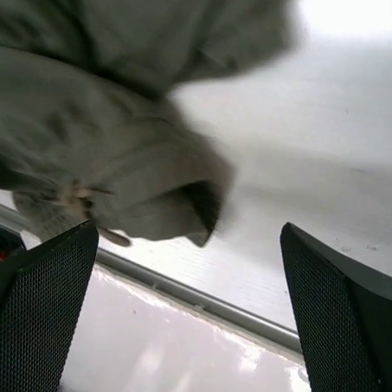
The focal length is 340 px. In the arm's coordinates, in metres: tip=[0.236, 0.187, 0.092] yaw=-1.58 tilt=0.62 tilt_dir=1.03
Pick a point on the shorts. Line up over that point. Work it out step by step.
Shorts: pixel (73, 124)
Going straight down, the gripper lands at: (262, 153)
Offset right in the image ≈ -0.100 m
Offset up in the image ≈ 0.016 m
Image right, in the arm's axes = (cos(yaw), sin(yaw)) = (cos(-1.58), sin(-1.58)) = (-0.009, -1.000)
Image up, in the arm's axes = (-sin(yaw), cos(yaw)) = (1.000, -0.009)
Move = offset right · image right + offset up · image up = -0.100 · (-0.009, -1.000) + 0.016 · (1.000, -0.009) = (0.017, 0.100) m
Goal = tip + move = (0.236, 0.187) + (0.017, 0.100) = (0.253, 0.287) m
Length of the move = √(0.017² + 0.100²) = 0.101 m
Already lined up (within 0.02 m)? 0.101 ≥ 0.02, so no
